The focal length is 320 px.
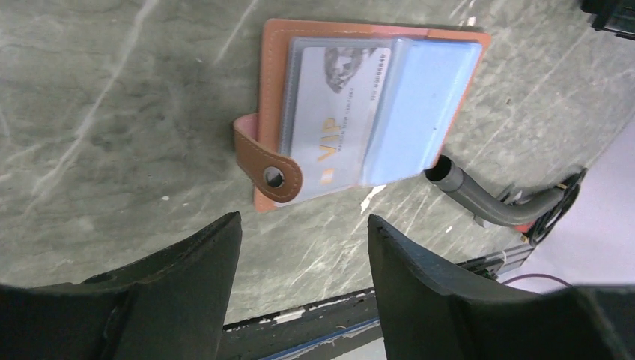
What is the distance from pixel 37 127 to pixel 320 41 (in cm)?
11.5

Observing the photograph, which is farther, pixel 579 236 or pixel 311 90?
pixel 579 236

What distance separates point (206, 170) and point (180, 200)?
0.02 m

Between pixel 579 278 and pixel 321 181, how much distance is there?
747 millimetres

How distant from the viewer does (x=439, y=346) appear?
6.4 centimetres

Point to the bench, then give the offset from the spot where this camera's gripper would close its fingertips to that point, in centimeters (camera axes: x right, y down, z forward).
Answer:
(112,150), offset (-7.8, -3.0, -1.8)

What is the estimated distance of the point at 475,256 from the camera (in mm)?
508

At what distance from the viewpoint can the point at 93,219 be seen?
144mm

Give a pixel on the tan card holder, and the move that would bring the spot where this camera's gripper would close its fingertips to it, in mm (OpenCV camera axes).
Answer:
(271, 82), offset (-14, -63, -3)

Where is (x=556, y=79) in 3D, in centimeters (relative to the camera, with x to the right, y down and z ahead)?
(23.6, -10.1, 31.5)

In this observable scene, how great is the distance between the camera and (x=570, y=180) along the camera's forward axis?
55.3cm

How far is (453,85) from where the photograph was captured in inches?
8.36

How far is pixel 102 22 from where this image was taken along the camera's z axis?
0.11m

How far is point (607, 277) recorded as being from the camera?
62.9 cm

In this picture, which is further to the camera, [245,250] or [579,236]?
[579,236]

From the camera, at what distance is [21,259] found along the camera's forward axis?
0.448 ft

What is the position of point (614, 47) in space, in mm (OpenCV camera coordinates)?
(323, -146, 348)

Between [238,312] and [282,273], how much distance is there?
44 mm

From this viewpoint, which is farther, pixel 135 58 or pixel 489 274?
pixel 489 274
